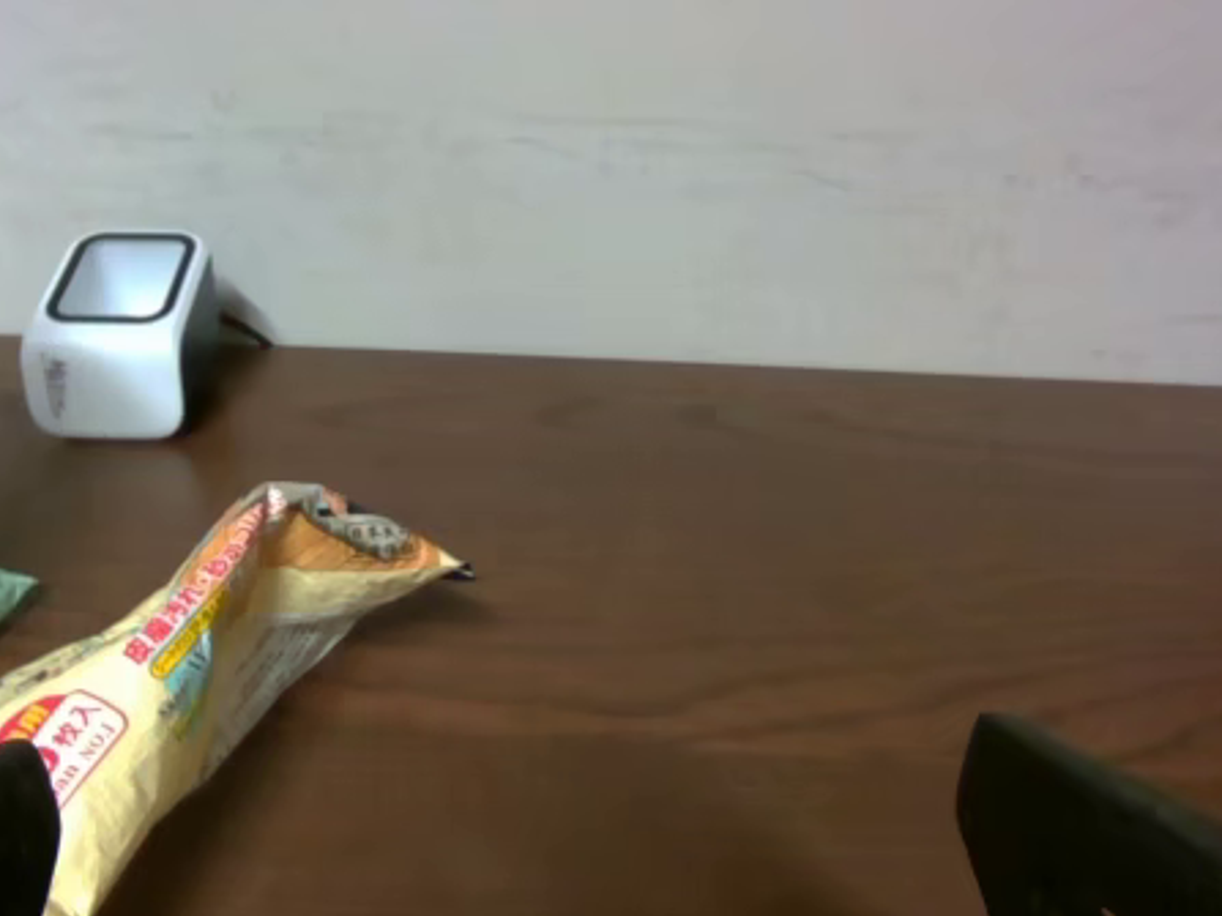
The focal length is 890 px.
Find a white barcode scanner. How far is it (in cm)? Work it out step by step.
Pixel: (124, 329)
Edges: (25, 336), (217, 336)
Size in pixels = 217 - 25 = 192 px
True size ≈ 10.5 cm
Distance = focal length × true size / size in pixels = 890 × 10.5 / 192 = 48.7 cm
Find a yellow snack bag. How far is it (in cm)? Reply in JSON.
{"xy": [135, 706], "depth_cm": 23.5}
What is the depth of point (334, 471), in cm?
47.6
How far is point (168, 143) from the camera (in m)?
0.56
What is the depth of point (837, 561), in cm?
41.2
